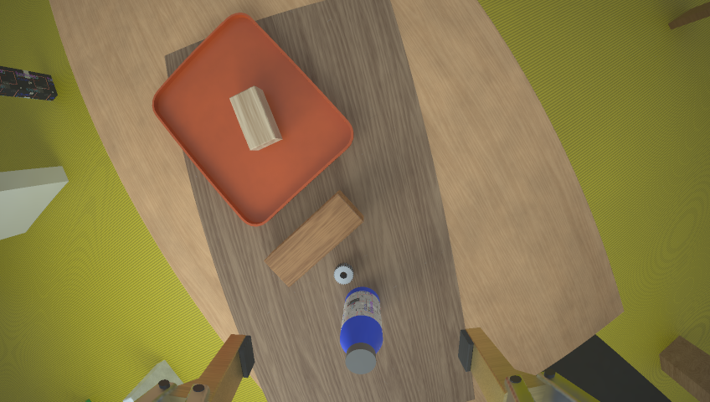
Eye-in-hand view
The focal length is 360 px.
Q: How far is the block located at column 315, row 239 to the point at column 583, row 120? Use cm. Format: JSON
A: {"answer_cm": 135.3}
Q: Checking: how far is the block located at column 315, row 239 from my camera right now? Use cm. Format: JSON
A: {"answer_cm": 42.5}
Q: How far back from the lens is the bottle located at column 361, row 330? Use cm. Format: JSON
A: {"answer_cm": 36.0}
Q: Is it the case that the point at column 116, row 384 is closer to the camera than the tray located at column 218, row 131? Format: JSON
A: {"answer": false}
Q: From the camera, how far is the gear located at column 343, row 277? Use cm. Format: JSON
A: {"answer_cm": 46.1}
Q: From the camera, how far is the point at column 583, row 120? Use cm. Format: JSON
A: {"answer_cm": 127.3}
